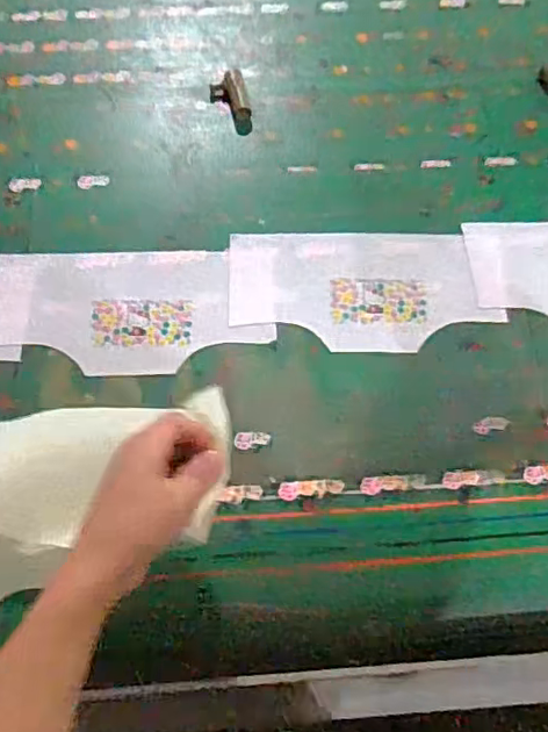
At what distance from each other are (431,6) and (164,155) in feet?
1.295

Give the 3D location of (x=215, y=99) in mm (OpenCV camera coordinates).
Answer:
(-68, -310, 763)

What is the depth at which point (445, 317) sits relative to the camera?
68.2cm

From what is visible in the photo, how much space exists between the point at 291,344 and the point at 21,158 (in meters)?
0.372

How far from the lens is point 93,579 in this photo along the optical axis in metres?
0.415

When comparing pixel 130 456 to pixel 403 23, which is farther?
pixel 403 23

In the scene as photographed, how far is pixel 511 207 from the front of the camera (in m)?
0.752

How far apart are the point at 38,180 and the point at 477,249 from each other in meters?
0.484

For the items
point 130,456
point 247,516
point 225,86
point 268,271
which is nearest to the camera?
point 130,456

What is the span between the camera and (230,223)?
71.2cm

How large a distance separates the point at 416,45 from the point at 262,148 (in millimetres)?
248

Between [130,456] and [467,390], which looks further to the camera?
[467,390]

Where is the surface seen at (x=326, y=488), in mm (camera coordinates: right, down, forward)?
(49, 114, 615)

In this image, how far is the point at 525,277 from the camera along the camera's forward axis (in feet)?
2.286

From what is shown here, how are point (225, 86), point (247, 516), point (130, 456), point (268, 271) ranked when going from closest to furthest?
point (130, 456) → point (247, 516) → point (268, 271) → point (225, 86)

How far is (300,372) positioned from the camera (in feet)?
2.145

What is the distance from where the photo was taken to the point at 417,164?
2.473 ft

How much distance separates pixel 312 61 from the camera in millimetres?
792

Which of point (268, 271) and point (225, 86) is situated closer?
point (268, 271)

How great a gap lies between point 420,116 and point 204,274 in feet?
1.079

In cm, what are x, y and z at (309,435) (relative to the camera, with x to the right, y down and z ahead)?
(3.4, 6.6, 63.0)

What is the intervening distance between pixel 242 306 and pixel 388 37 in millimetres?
406

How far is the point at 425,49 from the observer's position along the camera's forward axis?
0.814 meters
